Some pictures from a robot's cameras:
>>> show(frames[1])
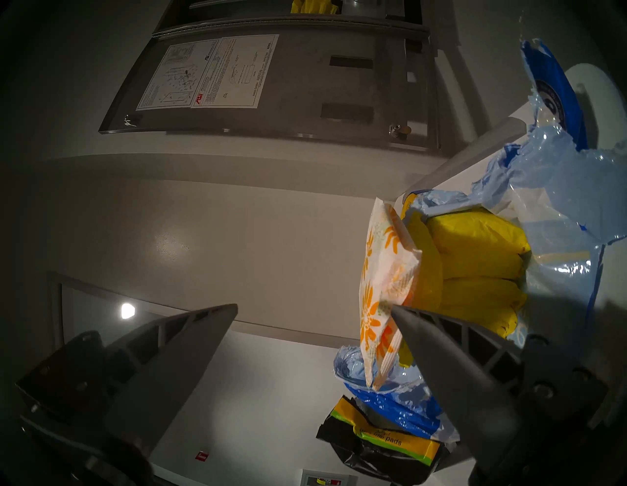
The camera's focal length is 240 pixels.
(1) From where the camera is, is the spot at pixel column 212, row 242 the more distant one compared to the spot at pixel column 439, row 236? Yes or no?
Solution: yes
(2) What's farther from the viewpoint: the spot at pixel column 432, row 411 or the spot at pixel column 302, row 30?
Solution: The spot at pixel column 302, row 30 is farther.
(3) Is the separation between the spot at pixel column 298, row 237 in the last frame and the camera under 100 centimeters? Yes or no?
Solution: yes
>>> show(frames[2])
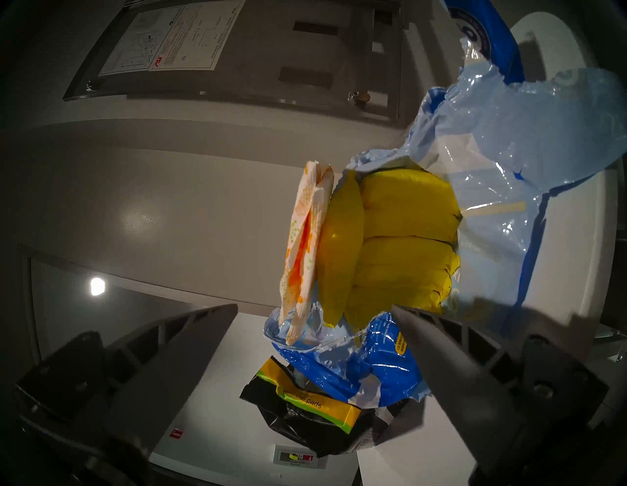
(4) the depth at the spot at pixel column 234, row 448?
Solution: Looks like 250.4 centimeters.
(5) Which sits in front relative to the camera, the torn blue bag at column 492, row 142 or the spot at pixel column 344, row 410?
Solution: Looks like the torn blue bag at column 492, row 142.
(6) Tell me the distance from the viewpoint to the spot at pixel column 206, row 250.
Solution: I'd say 73.9 centimeters.
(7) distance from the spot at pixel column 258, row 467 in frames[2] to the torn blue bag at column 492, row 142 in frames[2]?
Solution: ~383.3 centimeters
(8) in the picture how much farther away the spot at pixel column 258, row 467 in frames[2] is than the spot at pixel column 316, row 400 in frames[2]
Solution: Something like 236.0 centimeters.
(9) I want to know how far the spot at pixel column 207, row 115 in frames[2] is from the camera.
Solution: Depth: 44.3 centimeters.
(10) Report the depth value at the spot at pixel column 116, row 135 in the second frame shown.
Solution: Maybe 56.8 centimeters.
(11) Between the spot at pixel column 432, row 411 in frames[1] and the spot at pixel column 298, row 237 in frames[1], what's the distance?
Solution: I'd say 62.6 centimeters.
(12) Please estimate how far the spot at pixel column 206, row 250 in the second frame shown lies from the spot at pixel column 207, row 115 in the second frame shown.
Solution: About 42.4 centimeters.
